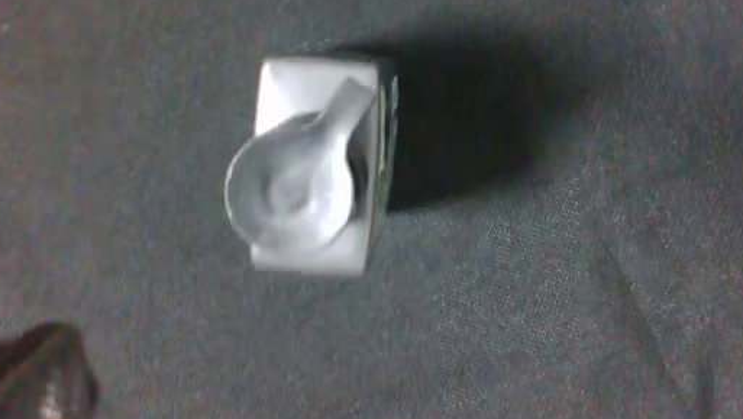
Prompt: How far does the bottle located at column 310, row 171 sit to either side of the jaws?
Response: Left 2.4cm

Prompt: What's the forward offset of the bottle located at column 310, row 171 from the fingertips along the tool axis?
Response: Approx. 9.5cm

